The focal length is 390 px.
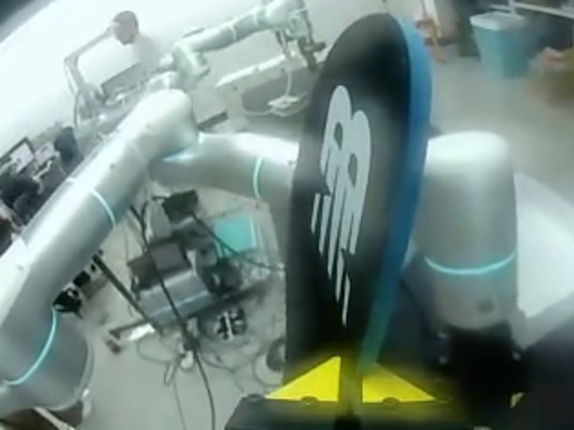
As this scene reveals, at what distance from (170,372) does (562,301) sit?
6.349 ft

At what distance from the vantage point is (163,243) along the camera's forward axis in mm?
2074

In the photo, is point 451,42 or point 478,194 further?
point 451,42

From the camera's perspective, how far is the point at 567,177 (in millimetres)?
1944

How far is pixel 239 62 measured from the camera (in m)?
4.333

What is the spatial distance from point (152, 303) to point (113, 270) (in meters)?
0.863

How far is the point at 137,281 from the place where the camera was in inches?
81.99

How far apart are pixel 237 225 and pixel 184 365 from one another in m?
0.989

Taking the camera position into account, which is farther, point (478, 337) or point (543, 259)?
point (543, 259)

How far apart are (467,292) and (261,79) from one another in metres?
4.064

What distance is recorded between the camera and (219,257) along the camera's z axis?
2.362m

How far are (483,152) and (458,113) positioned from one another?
3161 millimetres

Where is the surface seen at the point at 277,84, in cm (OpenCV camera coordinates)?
(-8.4, -89.6, 256.3)

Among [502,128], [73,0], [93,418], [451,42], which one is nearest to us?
[93,418]

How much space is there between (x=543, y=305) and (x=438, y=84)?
12.101 ft

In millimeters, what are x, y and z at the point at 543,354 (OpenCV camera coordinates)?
(469, 266, 566)

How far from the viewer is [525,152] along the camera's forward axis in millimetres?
2303

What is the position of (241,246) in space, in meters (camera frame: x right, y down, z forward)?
(-0.283, 0.194, 2.360)

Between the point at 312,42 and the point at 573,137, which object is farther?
the point at 573,137

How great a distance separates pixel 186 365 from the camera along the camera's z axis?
6.324ft

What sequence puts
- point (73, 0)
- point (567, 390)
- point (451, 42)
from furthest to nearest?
1. point (451, 42)
2. point (73, 0)
3. point (567, 390)

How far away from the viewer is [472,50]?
4.163 m

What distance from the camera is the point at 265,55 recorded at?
4.330 m
